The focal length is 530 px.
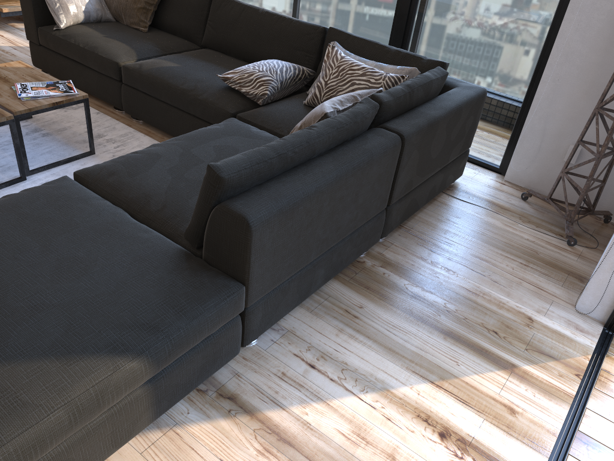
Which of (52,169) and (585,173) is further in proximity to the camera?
(585,173)

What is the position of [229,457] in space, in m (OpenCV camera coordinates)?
(-0.23, 0.65, 1.59)

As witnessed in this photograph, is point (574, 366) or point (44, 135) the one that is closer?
point (574, 366)

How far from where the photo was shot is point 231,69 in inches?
131

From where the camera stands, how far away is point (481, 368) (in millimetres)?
2008

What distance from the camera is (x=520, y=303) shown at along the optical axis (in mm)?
2355

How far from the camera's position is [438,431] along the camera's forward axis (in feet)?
5.75

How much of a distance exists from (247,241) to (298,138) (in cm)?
46

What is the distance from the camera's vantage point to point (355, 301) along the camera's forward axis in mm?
2237

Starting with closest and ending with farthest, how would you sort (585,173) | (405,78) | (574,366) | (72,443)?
(72,443), (574,366), (405,78), (585,173)

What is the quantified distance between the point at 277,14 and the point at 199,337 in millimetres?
2474

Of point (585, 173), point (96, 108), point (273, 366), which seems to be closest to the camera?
point (273, 366)

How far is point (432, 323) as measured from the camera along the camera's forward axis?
2.18 metres

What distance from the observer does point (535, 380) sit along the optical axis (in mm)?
1988

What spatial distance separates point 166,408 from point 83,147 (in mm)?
1953

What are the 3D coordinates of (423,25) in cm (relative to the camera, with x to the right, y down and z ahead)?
(73, -135, 336)

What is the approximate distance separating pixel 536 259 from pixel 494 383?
94cm

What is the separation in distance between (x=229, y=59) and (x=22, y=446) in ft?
9.35

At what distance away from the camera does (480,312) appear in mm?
2273

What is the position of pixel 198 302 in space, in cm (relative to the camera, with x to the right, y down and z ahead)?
(-33, 19, 161)

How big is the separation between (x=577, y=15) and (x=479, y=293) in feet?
5.20

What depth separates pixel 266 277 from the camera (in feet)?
5.94

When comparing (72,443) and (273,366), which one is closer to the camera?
(72,443)
